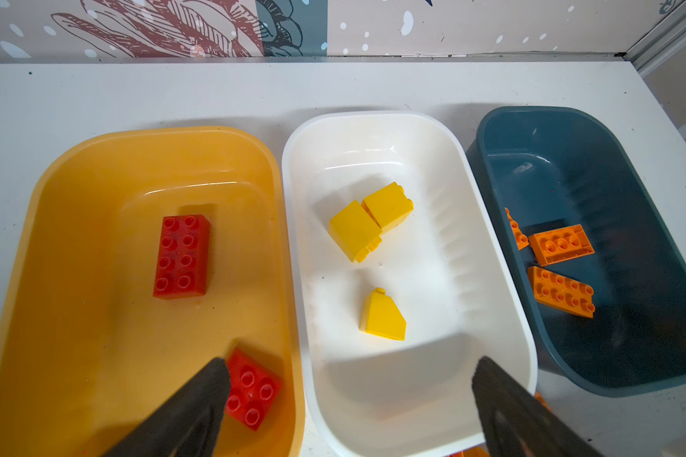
Would a gripper moving from the yellow lego at [382, 320] to the orange lego at [566, 295] need to go rightward in the frame? yes
Is this statement true or false: the orange lego at [566, 295] is not to the left of the yellow lego at [382, 320]? true
If I add a logo on one half, which half keeps it off the dark teal container at [551, 167], right or left? left
